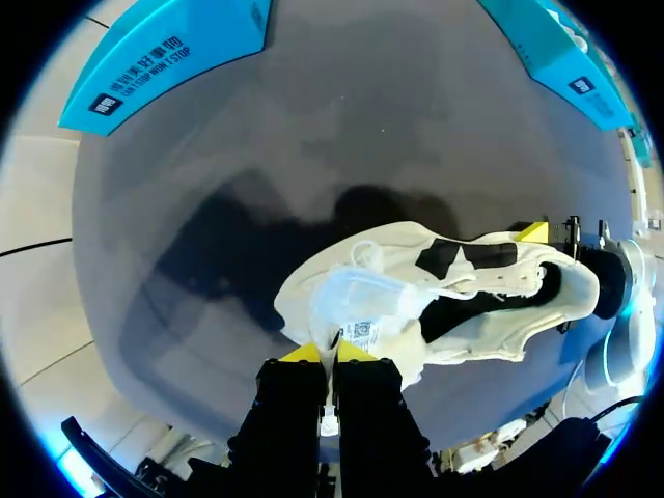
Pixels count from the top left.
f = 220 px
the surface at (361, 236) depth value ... 7 inches
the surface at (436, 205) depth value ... 8 inches
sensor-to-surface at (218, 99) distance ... 7 inches
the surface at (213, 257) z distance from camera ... 9 inches
